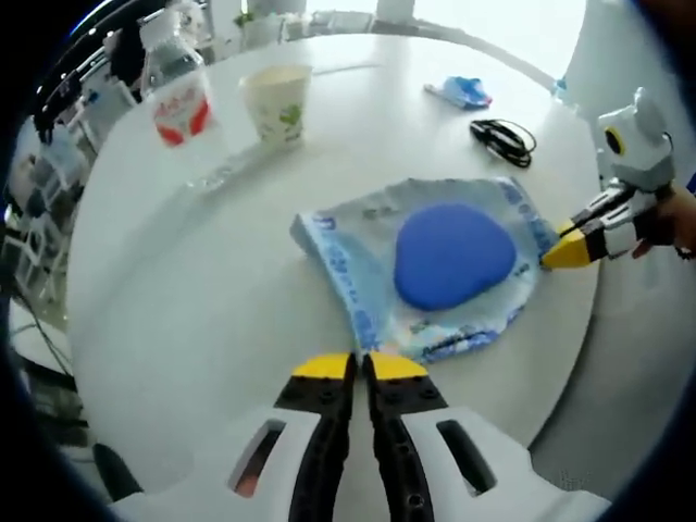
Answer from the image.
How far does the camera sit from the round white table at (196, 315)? 12.8 centimetres
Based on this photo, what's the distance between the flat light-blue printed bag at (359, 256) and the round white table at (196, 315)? 12.3 centimetres
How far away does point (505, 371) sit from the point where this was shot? 12.2 centimetres
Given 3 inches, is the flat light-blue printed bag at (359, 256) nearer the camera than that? no
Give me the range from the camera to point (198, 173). 15.9 centimetres
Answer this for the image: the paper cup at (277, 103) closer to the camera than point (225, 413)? no
